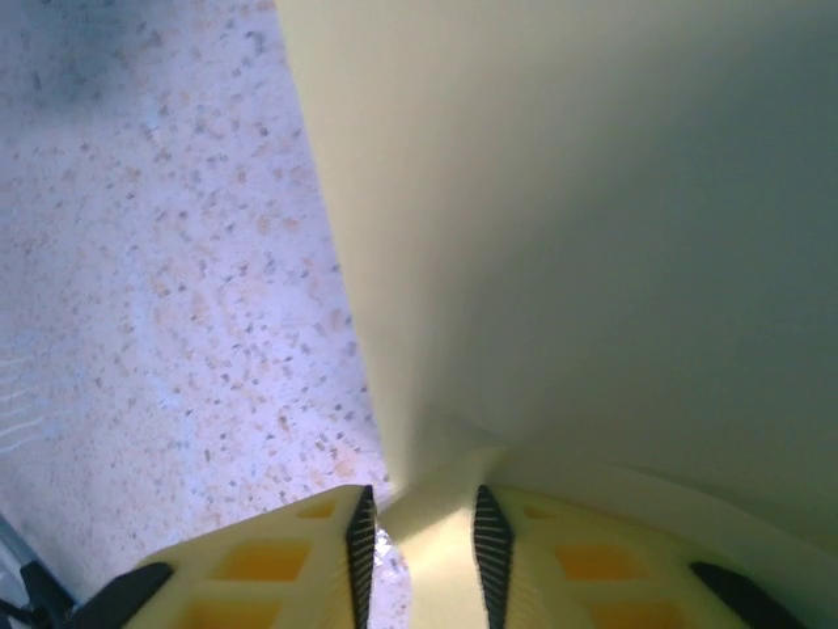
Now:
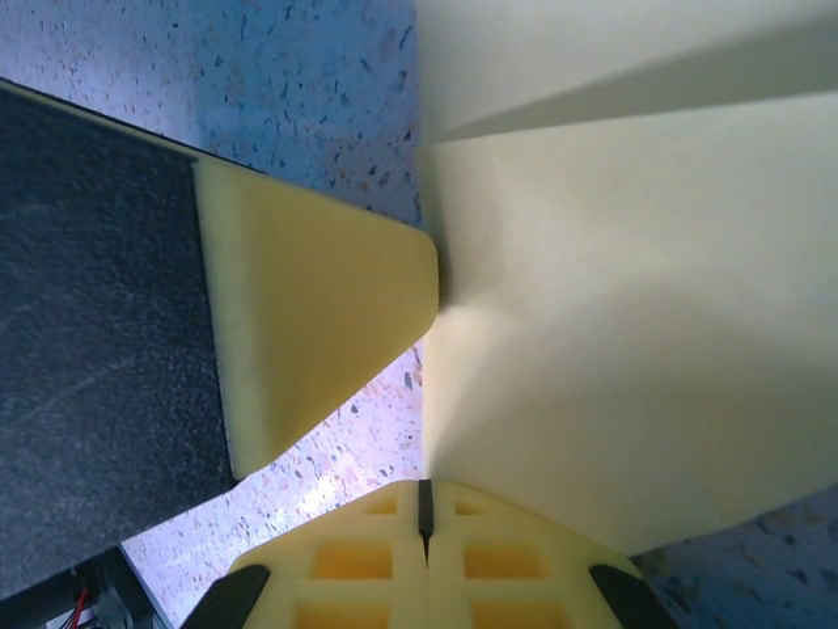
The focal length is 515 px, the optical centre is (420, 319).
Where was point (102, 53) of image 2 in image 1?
[59, 246]
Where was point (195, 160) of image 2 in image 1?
moved
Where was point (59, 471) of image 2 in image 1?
out of view
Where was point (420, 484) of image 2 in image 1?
on the gripper
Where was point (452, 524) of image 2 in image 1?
on the gripper
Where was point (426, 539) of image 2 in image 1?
on the gripper
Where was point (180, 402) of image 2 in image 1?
out of view
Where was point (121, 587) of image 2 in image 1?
out of view
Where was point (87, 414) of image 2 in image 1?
out of view
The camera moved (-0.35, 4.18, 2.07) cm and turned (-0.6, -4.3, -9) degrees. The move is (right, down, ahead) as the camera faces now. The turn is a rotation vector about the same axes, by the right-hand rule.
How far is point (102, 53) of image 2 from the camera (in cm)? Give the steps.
Match in image 1: (59, 246)
Lens distortion: small
Corrected for the turn = (59, 246) rotated by (0.6, 4.3, 9) degrees = (128, 194)
Shift in y = 194 - 53 = 141 px
Pixels from centre = 194 - 319 = -125 px
Depth = (focal length * move down - pixels from centre * move ahead) / shift = (515 * 4.18 - (-125) * 2.07) / 141 = (2152.7 - (-258.75)) / 141 = 2411.45 / 141 = 17.1 cm
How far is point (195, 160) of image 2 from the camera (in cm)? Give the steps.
Match in image 1: it moved, so can't triangulate
Estimated depth ~ 4.9 cm
